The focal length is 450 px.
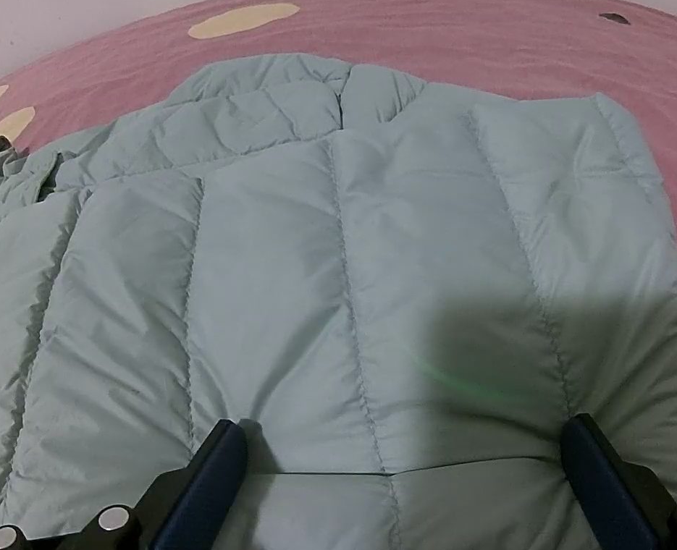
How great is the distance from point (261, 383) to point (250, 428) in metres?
0.012

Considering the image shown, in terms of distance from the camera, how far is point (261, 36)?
331 millimetres

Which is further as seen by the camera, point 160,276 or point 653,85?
point 653,85

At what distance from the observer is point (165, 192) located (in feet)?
0.532

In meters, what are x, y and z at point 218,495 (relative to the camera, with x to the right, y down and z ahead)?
(-0.027, 0.045, 0.083)

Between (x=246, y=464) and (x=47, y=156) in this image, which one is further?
(x=47, y=156)

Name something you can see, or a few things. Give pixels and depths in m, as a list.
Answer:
- pale blue-green quilted puffer jacket (341, 271): 0.124 m

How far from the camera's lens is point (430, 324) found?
0.108 m

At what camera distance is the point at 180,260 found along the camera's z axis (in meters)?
0.139

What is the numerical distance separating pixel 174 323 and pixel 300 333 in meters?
0.040

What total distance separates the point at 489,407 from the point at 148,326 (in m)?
0.096

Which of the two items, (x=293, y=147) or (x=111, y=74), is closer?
(x=293, y=147)

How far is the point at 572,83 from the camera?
0.241 metres

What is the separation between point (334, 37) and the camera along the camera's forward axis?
12.16 inches

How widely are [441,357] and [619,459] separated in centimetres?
4.8

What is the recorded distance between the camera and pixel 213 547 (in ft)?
0.262

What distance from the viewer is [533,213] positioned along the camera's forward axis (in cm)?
12.8

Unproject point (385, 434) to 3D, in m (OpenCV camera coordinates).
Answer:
(0.010, 0.036, 0.095)
